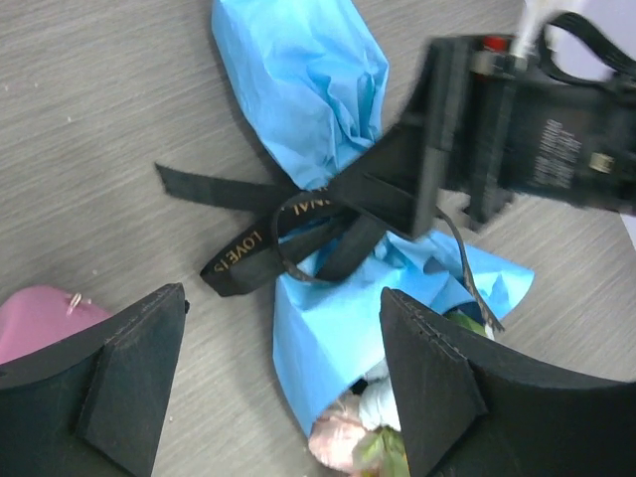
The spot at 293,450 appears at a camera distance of 37.9 cm.
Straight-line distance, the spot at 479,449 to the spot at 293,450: 34.4 cm.
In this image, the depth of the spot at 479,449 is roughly 7.5 cm.
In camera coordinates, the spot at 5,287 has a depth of 30.2 cm.
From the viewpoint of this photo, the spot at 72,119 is 33.0 cm away.
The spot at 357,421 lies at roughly 31.6 cm from the camera.
